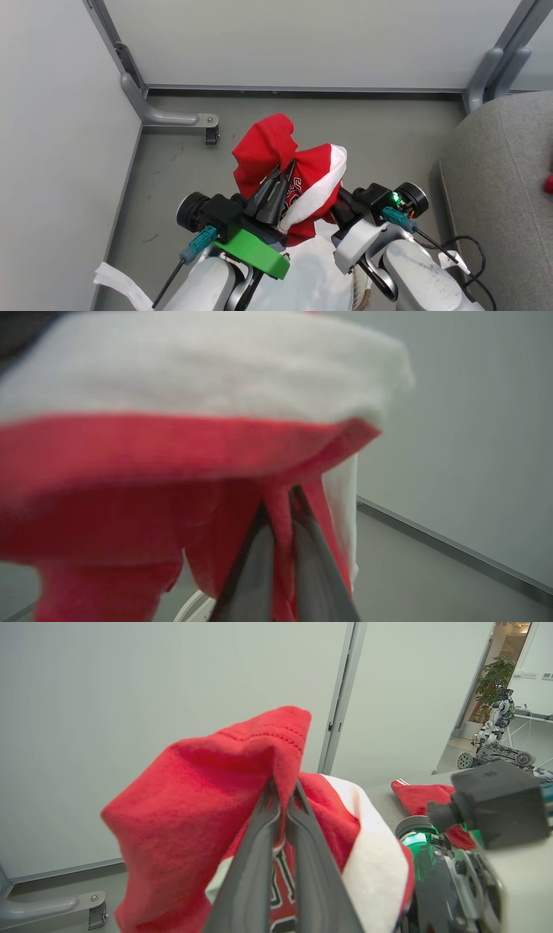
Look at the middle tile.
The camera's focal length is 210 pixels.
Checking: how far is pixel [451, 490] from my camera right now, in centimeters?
Around 50 centimeters.
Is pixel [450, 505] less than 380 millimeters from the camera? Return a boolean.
False
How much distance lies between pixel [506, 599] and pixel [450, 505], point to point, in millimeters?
Around 290 millimeters.
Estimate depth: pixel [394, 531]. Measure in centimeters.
Around 67 centimeters.
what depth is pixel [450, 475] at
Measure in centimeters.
Around 49 centimeters.
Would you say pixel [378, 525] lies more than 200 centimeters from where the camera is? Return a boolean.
False
